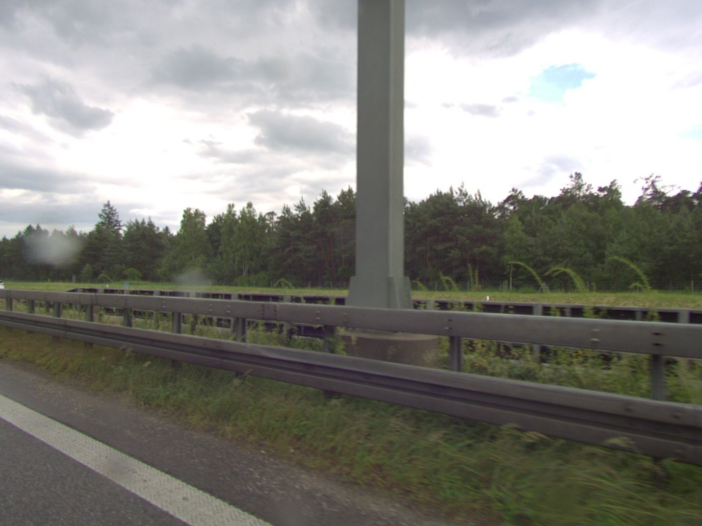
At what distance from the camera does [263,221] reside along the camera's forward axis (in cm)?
7844

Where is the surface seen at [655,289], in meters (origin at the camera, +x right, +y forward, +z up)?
(2.98, 4.99, -0.26)

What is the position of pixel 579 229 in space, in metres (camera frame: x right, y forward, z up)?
(23.70, 52.52, 3.42)

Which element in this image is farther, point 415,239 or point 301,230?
point 301,230

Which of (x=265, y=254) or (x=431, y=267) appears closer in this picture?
(x=431, y=267)

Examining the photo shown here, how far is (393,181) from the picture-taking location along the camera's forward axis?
5.44 m

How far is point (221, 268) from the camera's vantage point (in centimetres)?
7674

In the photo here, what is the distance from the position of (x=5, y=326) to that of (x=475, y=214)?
48154 millimetres

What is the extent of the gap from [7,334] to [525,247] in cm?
4700

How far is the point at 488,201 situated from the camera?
51.8 m

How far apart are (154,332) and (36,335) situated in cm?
221

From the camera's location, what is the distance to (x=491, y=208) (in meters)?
51.6

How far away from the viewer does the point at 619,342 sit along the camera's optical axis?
305 cm

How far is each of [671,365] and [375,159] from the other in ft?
11.1

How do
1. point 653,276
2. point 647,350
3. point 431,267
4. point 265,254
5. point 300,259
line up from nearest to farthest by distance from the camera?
point 647,350 → point 653,276 → point 431,267 → point 300,259 → point 265,254

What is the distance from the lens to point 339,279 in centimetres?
6552

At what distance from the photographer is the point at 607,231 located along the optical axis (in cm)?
5198

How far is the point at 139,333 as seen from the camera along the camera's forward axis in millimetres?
10866

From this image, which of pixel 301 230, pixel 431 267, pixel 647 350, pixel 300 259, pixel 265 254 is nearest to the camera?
pixel 647 350

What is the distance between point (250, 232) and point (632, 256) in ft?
245

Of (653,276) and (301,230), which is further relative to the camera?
(301,230)

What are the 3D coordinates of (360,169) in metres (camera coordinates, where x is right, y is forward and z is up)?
(0.10, 5.66, 1.05)

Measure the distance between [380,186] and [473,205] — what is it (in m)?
50.8
